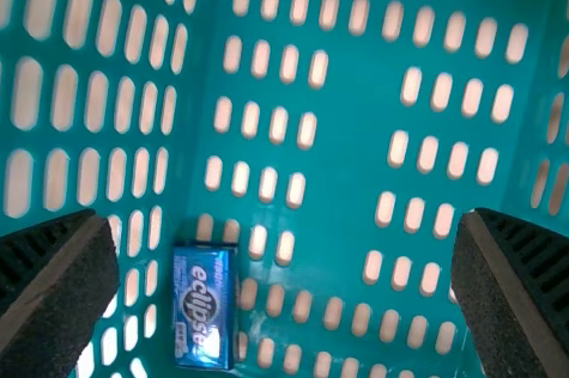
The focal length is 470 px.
width of the blue box: 0.04 m.
the blue box span: 0.08 m.
the blue box distance from viewpoint: 0.28 m.
